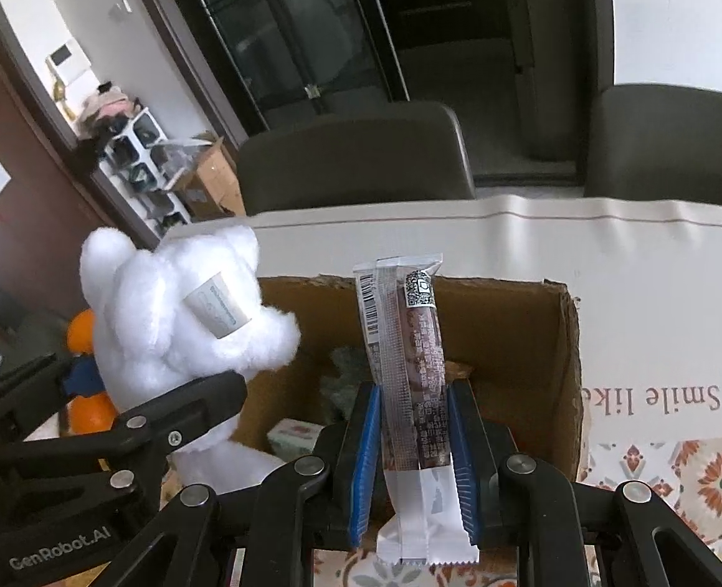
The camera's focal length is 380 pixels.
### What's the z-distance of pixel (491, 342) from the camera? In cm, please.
24.7 centimeters

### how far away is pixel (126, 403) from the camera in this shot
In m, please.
0.124 meters

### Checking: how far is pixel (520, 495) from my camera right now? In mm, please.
66 millimeters

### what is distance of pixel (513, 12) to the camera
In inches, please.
39.1 inches

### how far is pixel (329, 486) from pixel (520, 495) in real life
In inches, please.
1.6 inches

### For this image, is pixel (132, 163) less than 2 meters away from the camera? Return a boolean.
True

